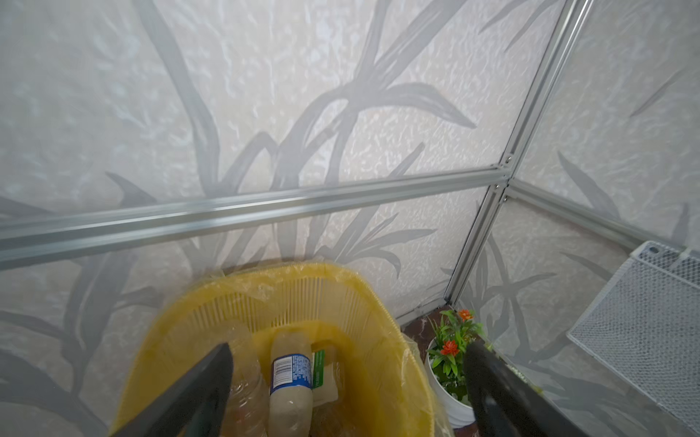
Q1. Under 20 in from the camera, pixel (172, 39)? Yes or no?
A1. yes

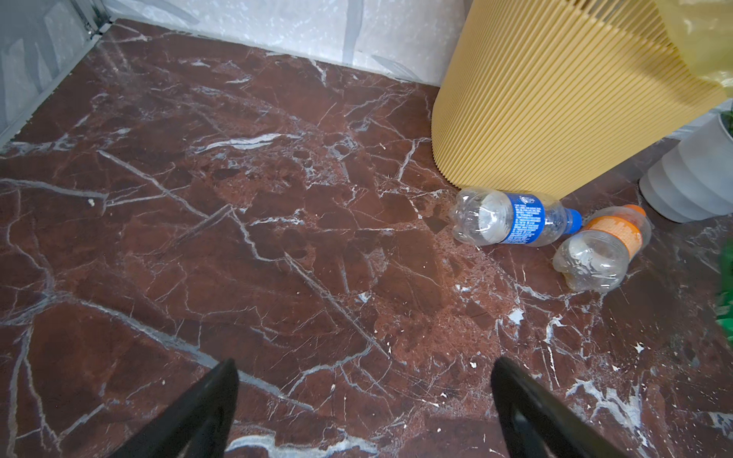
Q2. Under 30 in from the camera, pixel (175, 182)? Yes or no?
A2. yes

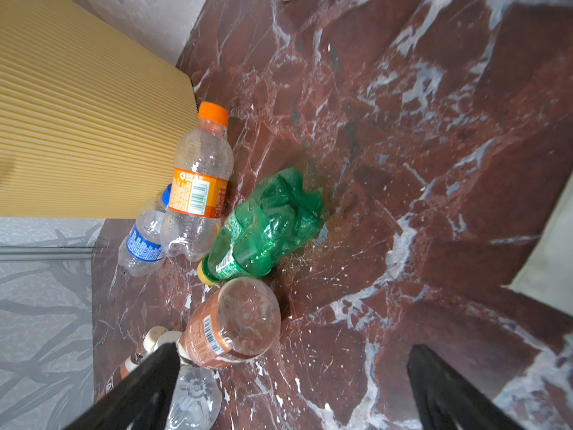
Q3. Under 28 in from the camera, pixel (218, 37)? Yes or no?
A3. yes

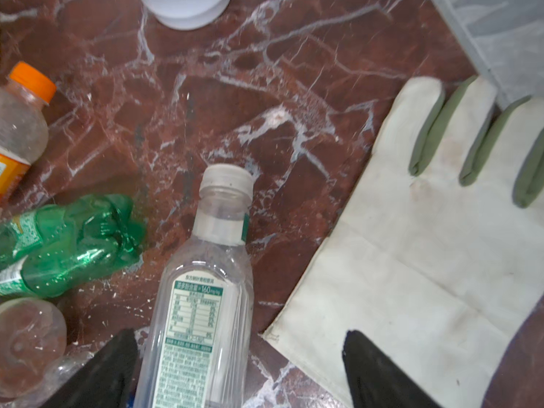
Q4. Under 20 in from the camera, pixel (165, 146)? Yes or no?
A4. yes

